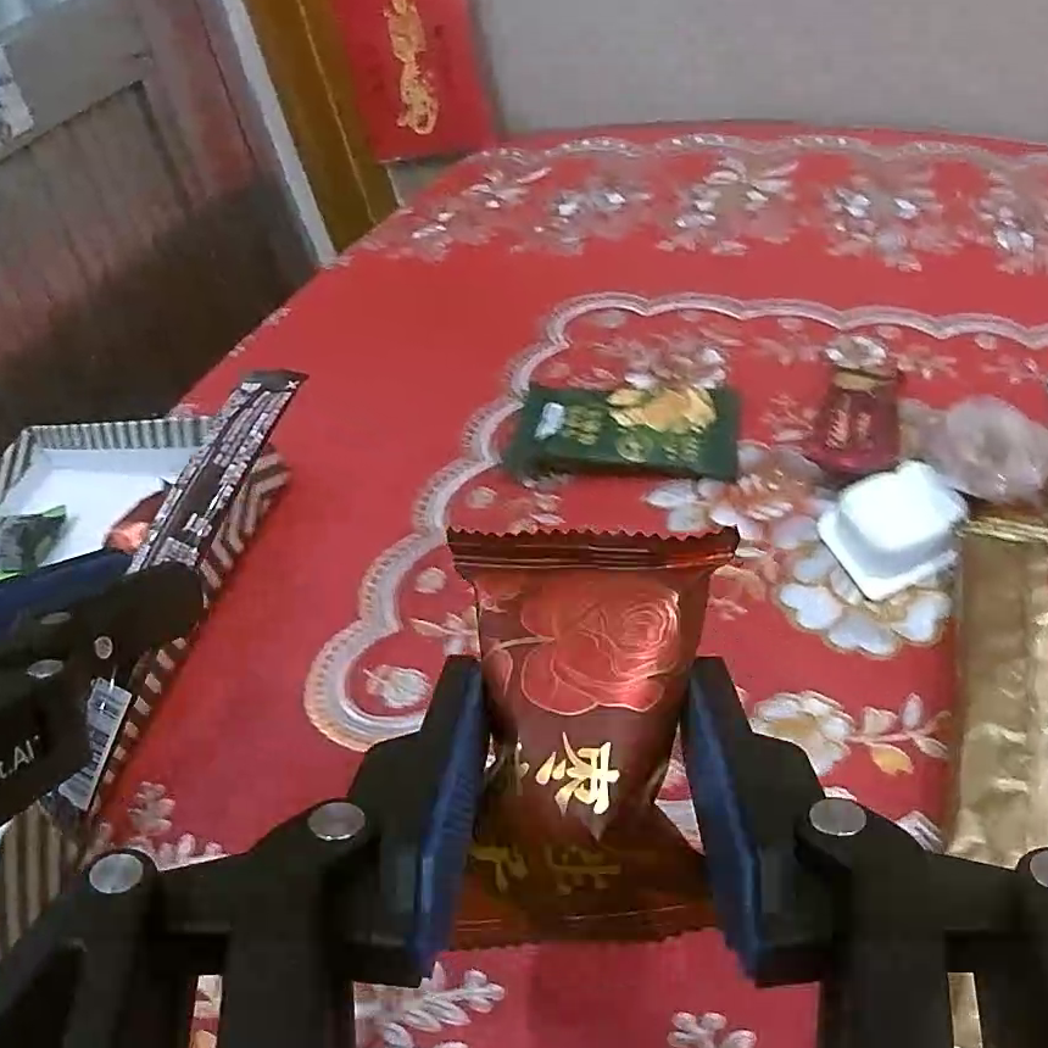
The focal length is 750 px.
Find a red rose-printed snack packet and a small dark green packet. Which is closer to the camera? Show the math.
Red rose-printed snack packet: at (590, 622), depth ≈ 11.4 cm
Small dark green packet: at (569, 429), depth ≈ 31.7 cm
Comparison: 11.4 < 31.7
Answer: red rose-printed snack packet
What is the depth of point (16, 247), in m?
0.472
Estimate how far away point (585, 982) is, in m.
0.168
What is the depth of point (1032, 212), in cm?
41.5
